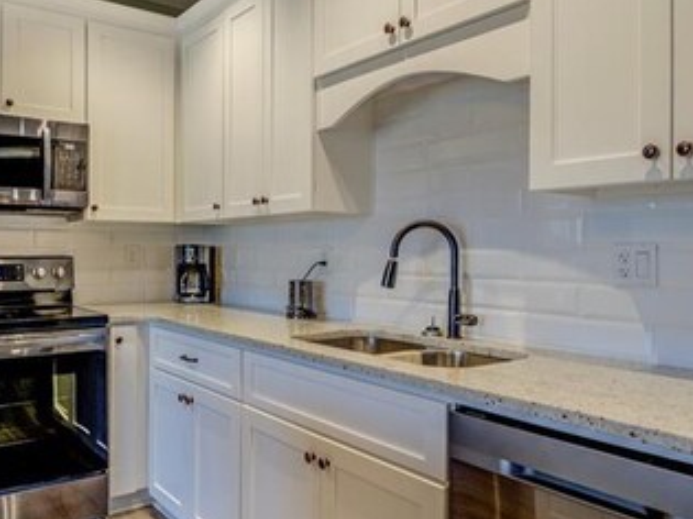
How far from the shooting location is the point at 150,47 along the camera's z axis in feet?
11.3

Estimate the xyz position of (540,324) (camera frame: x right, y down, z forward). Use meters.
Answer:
(0.57, 0.20, 2.06)

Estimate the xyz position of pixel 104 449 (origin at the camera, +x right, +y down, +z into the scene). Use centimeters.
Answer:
(-107, 84, 287)

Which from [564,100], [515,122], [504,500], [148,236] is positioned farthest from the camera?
[148,236]

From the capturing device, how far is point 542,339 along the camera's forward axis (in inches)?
81.0

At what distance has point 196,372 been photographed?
2.59m

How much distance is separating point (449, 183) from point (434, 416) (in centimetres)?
101

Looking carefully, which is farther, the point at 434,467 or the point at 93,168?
the point at 93,168

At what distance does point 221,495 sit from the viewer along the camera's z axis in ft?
7.90

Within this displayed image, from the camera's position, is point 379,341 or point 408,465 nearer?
point 408,465

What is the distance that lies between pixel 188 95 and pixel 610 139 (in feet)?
7.78

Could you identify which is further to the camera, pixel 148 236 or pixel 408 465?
pixel 148 236

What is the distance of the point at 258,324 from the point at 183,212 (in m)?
1.04

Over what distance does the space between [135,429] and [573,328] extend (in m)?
1.96

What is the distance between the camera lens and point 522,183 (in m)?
2.12

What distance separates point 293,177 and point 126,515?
5.58 ft

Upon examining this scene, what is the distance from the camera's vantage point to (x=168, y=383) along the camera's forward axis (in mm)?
2816

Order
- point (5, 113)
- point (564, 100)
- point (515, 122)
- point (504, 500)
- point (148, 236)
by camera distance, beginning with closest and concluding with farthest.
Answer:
point (504, 500)
point (564, 100)
point (515, 122)
point (5, 113)
point (148, 236)

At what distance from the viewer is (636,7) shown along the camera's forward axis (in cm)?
156

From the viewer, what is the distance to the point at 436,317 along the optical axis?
2396 mm

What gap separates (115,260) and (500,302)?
2.21 meters

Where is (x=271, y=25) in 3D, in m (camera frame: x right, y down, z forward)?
(-0.31, -0.92, 2.80)

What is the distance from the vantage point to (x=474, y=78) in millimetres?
2143
